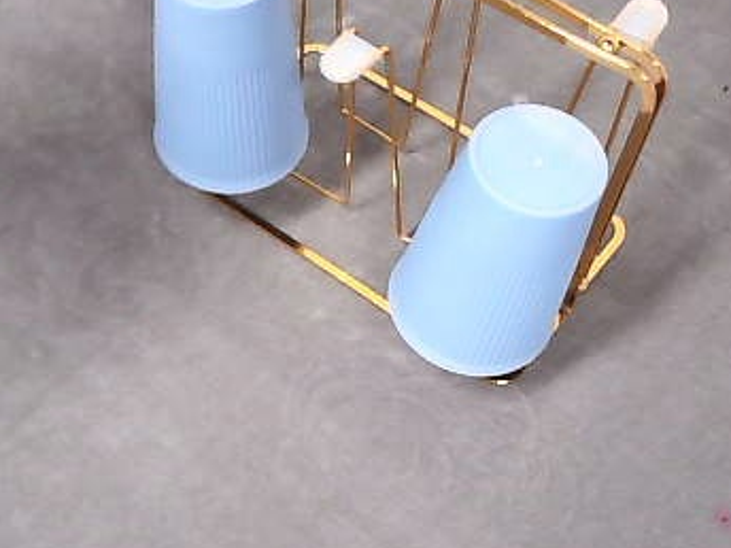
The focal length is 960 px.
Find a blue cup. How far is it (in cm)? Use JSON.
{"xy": [232, 132], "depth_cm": 45.1}
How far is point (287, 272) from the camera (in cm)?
52.5
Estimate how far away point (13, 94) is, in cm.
57.9
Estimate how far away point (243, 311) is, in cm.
51.6
